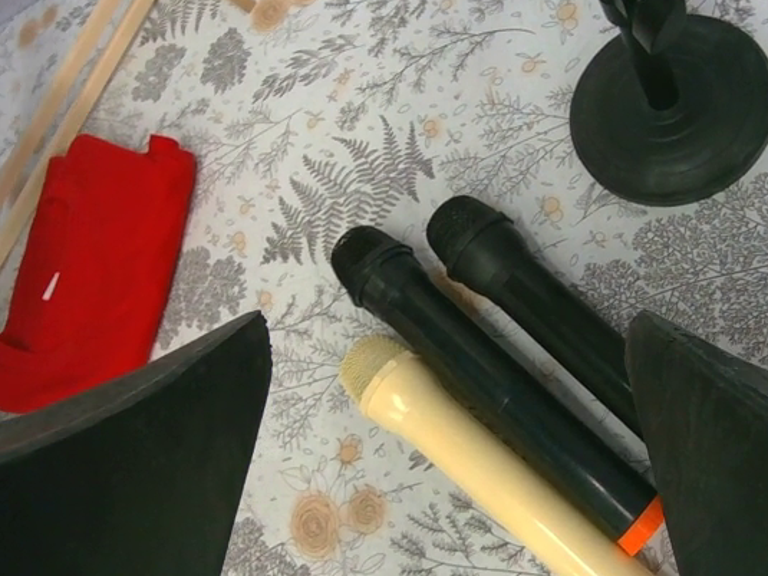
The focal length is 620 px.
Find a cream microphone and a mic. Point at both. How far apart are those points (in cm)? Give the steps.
Cream microphone: pixel (396, 391), depth ~ 34.9 cm
Mic: pixel (392, 289), depth ~ 36.7 cm
Gap across the image ~ 5.6 cm
Depth gap = 36.7 - 34.9 = 1.8 cm
Straight-line distance = sqrt(gap across the image**2 + depth gap**2) = sqrt(5.6**2 + 1.8**2) = 5.9 cm
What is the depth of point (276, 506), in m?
0.422
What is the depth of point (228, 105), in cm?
53.0
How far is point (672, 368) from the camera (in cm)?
11.7
